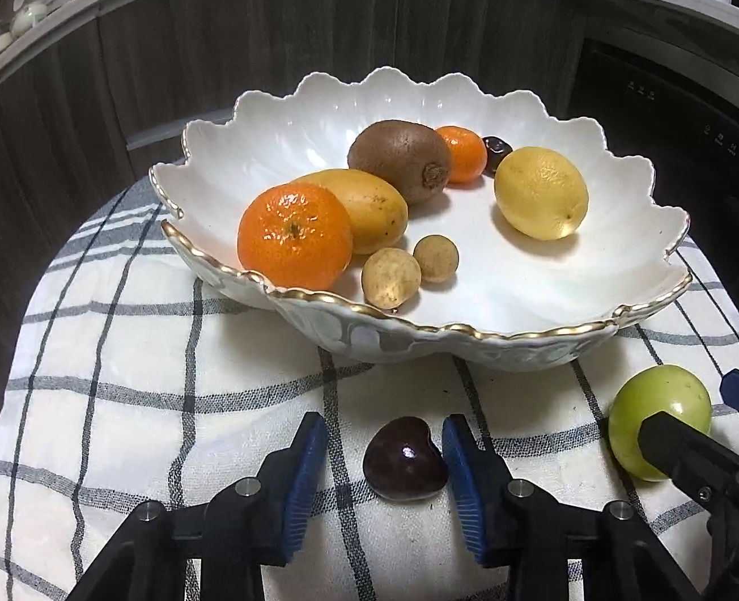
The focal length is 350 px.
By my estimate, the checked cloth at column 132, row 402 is one hundred twenty-five millimetres from the camera.
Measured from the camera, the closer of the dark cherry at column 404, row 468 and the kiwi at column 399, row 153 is the dark cherry.
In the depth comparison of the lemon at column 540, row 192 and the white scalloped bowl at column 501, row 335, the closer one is the white scalloped bowl.
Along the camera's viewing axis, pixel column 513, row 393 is one hundred thirty-five millimetres out.
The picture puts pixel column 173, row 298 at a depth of one hundred sixty-eight millimetres.
